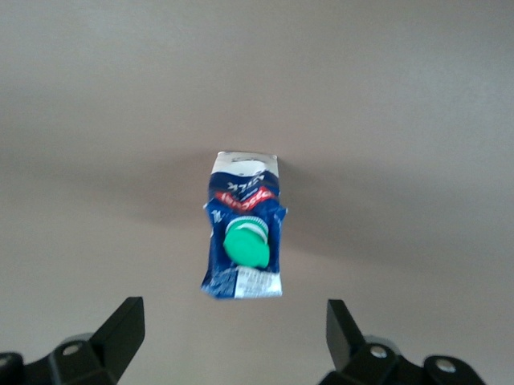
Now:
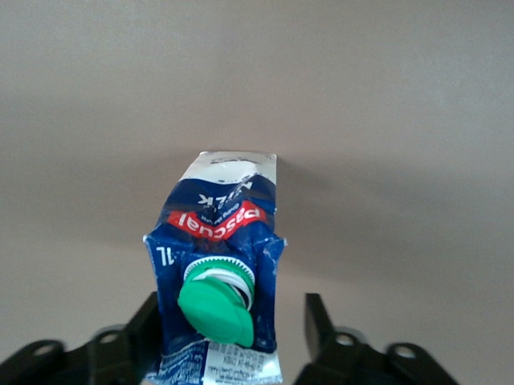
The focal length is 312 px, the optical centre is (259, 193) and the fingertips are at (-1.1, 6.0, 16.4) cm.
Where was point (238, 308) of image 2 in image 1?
[260, 245]
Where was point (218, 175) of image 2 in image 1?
[238, 170]
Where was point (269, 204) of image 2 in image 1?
[275, 190]
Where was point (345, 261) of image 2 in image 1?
[329, 240]
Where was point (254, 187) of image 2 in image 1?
[266, 178]
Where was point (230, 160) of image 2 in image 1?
[245, 160]
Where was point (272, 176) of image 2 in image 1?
[276, 172]
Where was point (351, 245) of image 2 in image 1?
[334, 227]
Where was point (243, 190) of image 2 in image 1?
[259, 180]
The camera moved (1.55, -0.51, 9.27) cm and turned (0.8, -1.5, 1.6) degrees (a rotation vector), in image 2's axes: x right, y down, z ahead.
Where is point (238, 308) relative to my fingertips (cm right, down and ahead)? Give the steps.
Match in image 1: (260, 245)
Lens distortion: small
Without the rotation = (260, 245) rotated by (-0.8, 1.5, -1.6) degrees = (270, 249)
Shift in y = 249 − 308 = -59 px
Pixels from centre = 249 − 193 = 56 px
Depth = (focal length × move down − pixels from centre × move ahead) / shift = (312 × (-0.51) − 56 × 9.27) / (-59) = (-159.12 − 519.12) / (-59) = -678.24 / (-59) = 11.5 cm
Right of the camera = (x − centre x) × depth / focal length = (238 − 259) × 11.5 / 312 = -0.8 cm
Down from the camera = (y − centre y) × depth / focal length = (308 − 193) × 11.5 / 312 = 4.2 cm
From the fingertips = (right, down, depth) − fingertips = (-0.8, 4.2, 11.5) − (-1.1, 6.0, 16.4) = (0.3, -1.8, -4.9) cm
Would the fingertips close on that exact spot? no
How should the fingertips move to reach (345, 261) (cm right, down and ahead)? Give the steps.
Match in image 1: (329, 240)
Lens distortion: small
Without the rotation = (329, 240) rotated by (-0.8, 1.5, -1.6) degrees = (339, 243)
Shift in y = 243 − 261 = -18 px
Pixels from centre = 243 − 193 = 50 px
Depth = (focal length × move down − pixels from centre × move ahead) / shift = (312 × (-0.51) − 50 × 9.27) / (-18) = (-159.12 − 463.5) / (-18) = -622.62 / (-18) = 34.6 cm
Right of the camera ≈ 9.7 cm
Down from the camera ≈ 7.6 cm
From the fingertips = (right, down, depth) − fingertips = (9.7, 7.6, 34.6) − (-1.1, 6.0, 16.4) = (10.8, 1.6, 18.2) cm
Would the fingertips close on that exact spot? no
